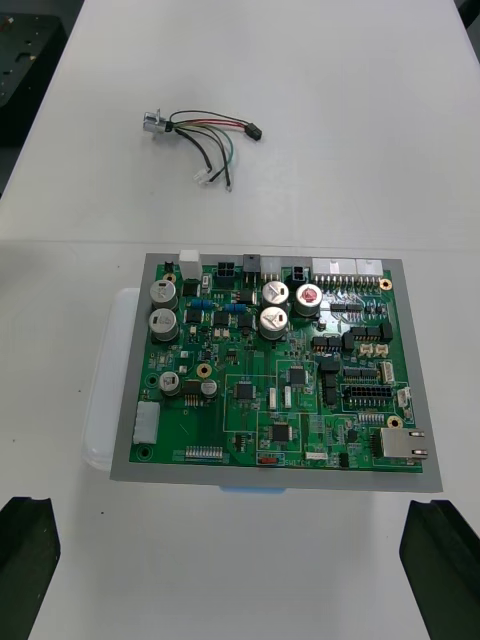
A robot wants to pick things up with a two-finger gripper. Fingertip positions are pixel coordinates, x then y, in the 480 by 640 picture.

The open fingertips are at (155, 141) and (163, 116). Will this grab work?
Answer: Yes

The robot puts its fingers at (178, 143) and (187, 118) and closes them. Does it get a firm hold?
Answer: No

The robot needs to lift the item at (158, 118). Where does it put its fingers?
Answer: [[131, 126], [188, 130]]

